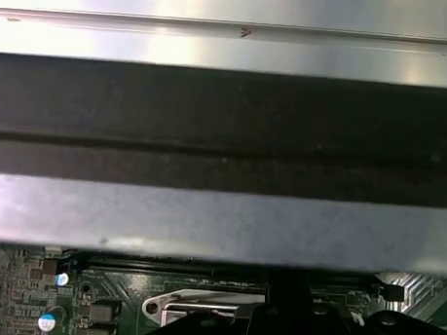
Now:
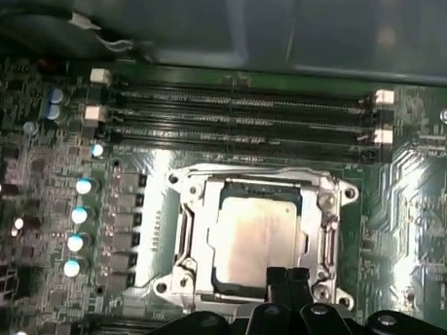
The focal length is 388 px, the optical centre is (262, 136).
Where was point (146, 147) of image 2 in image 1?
[120, 271]
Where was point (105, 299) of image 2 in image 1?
out of view
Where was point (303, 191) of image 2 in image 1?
hidden
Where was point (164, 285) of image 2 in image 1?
out of view
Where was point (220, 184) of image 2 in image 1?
hidden
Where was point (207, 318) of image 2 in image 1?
on the gripper
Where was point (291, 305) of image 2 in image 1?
on the gripper
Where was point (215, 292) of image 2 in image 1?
out of view
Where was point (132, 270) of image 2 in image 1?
out of view
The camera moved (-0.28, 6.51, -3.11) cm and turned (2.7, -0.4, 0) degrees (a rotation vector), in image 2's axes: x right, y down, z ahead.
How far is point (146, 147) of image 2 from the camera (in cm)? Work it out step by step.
Same point in image 1: (120, 271)
Lens distortion: small
Without the rotation = (120, 271) rotated by (-2.7, 0.4, 0) degrees = (121, 291)
Parallax in y = 291 - 147 = 144 px
Pixels from centre = 291 - 136 = 155 px
Depth = (focal length * move down - pixels from centre * move ahead) / parallax = (388 * 6.51 - 155 * (-3.11)) / 144 = (2525.88 - (-482.05)) / 144 = 3007.93 / 144 = 20.9 cm
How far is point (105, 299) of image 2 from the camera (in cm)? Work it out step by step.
Same point in image 1: out of view, so can't triangulate
Estimated depth ~ 19.7 cm
